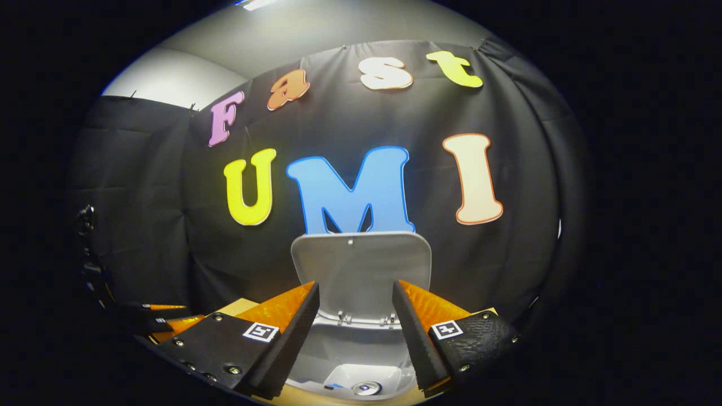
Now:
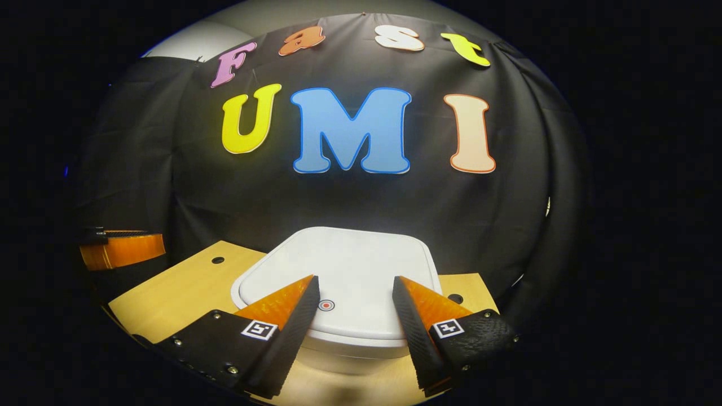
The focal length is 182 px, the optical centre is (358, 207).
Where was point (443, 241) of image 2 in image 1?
[457, 290]
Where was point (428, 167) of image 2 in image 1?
[435, 225]
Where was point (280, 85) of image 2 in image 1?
[274, 151]
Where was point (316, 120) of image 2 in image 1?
[315, 195]
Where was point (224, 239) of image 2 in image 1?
[244, 297]
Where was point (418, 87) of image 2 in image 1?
[414, 136]
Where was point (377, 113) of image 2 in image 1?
[375, 180]
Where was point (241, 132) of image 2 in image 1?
[246, 202]
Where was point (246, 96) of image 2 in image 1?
[243, 161]
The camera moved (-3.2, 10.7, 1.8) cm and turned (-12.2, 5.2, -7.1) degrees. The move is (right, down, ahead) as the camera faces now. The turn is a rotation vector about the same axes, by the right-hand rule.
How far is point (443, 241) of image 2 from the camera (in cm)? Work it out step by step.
In image 1: (457, 290)
Lens distortion: too large to triangulate
Depth by eye ≈ 51.7 cm
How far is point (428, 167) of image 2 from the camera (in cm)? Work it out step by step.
In image 1: (435, 225)
Lens distortion: too large to triangulate
Depth by eye ≈ 46.1 cm
